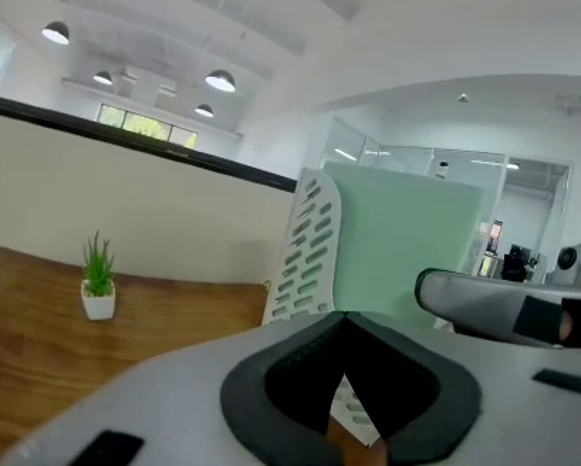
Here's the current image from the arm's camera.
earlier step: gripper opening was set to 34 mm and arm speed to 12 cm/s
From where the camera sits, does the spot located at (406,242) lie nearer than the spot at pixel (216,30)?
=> yes
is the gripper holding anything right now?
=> doesn't look like it
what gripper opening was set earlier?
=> 34 mm
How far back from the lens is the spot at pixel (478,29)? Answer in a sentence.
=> It's about 0.8 meters away.
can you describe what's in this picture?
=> a gripper's view over a wooden surface with a small potted plant, a white slotted panel and a pale green panel, in a bright white room with hanging lamps and glass partitions.
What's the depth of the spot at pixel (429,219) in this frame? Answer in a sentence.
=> The camera is 0.2 meters from the spot at pixel (429,219).
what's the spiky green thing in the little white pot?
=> a small plant
